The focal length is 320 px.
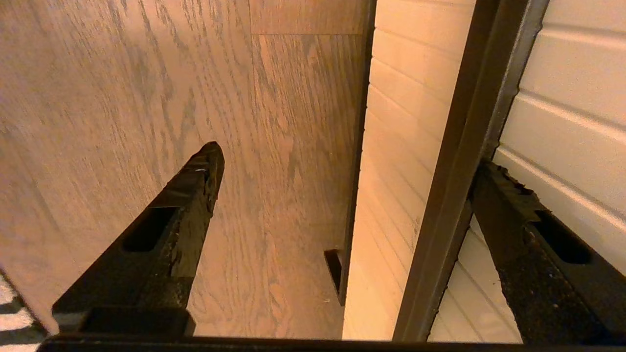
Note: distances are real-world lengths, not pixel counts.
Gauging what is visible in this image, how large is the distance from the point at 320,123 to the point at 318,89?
0.04 metres

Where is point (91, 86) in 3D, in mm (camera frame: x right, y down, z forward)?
(-222, -93, 314)

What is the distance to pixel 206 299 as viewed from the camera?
50.6cm

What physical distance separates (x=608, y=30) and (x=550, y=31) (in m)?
0.02

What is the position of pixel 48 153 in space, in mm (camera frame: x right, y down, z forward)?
(-286, -27, 338)

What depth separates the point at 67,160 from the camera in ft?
1.14

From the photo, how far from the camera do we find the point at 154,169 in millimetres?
373

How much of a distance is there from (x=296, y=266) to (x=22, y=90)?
396 mm

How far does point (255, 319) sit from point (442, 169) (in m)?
0.51

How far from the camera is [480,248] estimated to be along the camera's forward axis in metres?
0.14

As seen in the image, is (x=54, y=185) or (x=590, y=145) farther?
(x=54, y=185)

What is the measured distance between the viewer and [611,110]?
0.08 m

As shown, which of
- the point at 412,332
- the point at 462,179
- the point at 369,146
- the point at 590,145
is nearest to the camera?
the point at 590,145

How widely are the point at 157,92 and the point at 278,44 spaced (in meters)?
0.14

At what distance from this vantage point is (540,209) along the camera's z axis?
9.2 cm

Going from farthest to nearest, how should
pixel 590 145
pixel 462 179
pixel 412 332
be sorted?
pixel 412 332 → pixel 462 179 → pixel 590 145

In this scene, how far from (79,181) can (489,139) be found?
41.5 cm

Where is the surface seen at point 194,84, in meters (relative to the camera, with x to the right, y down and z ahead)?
(-0.126, -0.100, 0.333)

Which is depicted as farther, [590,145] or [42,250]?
[42,250]

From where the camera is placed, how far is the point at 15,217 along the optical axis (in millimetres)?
366

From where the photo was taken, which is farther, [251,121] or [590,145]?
[251,121]

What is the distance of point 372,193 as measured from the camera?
274mm

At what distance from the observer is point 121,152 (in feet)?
1.17
